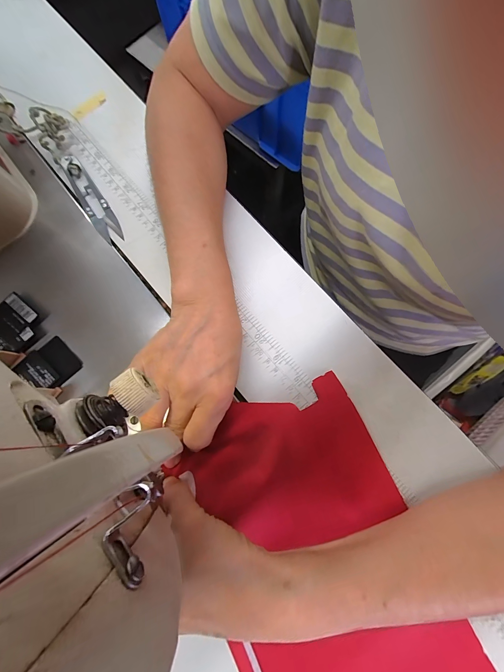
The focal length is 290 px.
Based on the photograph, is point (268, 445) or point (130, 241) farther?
point (130, 241)

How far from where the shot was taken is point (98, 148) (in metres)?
0.299

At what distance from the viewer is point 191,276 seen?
0.217 meters

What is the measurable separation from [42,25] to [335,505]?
0.613 m

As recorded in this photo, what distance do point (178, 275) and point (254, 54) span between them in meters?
0.167

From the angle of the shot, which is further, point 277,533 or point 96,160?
point 96,160

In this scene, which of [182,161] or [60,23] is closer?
[182,161]

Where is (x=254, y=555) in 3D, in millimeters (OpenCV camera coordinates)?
(2, 123, 161)

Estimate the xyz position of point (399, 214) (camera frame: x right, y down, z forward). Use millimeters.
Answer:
(110, -90, 212)

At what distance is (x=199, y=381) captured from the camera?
7.25 inches

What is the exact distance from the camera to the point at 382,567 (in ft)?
0.514

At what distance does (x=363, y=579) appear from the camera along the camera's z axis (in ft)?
0.504

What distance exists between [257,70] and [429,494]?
1.143 feet

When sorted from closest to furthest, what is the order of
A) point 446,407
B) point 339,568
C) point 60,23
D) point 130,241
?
point 339,568 < point 130,241 < point 60,23 < point 446,407

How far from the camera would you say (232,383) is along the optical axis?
0.626ft

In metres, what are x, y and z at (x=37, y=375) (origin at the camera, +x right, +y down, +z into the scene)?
(-0.182, 0.033, 0.244)

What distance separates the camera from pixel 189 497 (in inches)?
7.86

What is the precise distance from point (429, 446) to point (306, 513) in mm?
116

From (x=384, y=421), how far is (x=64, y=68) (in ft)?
1.984

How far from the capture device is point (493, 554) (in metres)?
0.161

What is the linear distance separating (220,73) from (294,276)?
0.554 ft

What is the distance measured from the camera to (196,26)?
210 mm

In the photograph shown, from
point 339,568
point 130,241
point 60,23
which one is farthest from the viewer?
point 60,23
